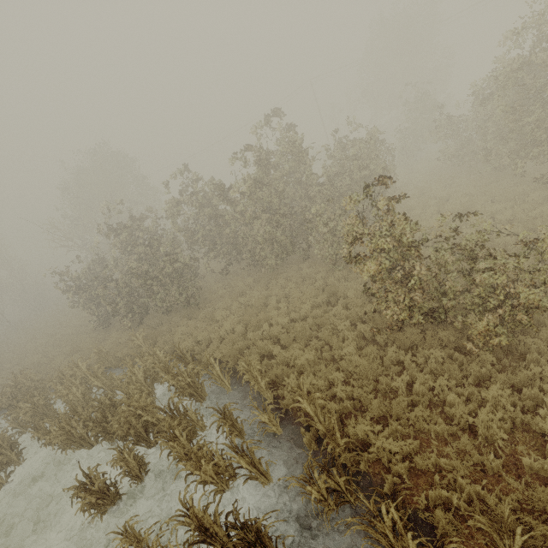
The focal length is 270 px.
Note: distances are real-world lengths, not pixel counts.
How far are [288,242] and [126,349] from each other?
1039 cm

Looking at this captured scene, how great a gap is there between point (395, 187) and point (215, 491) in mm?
18408

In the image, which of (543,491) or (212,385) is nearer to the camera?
(543,491)

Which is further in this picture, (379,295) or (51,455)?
(51,455)

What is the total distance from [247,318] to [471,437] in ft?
27.9

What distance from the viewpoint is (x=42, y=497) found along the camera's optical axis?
9.10 m

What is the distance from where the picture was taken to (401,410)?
596cm

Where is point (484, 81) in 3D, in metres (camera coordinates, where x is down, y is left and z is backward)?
(-8.97, -9.81, -12.78)

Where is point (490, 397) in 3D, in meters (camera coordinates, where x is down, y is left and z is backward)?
(2.41, -4.22, -5.34)

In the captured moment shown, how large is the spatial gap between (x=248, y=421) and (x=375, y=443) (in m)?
3.19

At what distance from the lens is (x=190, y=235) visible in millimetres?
17094

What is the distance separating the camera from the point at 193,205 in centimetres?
1580

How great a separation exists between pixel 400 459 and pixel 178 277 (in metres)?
12.7

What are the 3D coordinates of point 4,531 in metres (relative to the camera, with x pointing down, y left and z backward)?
(8.10, 8.48, -8.62)

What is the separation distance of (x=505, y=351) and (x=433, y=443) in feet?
9.89

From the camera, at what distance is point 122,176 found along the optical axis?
32.5 m

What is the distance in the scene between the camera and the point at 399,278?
687cm

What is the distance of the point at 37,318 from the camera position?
32469 millimetres

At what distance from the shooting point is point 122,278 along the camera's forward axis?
597 inches

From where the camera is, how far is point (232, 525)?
4820 millimetres

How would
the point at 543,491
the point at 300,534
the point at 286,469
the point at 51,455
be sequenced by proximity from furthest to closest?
the point at 51,455 > the point at 286,469 > the point at 300,534 > the point at 543,491

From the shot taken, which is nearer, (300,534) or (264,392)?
(300,534)

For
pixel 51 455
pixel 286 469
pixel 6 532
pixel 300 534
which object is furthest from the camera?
pixel 51 455
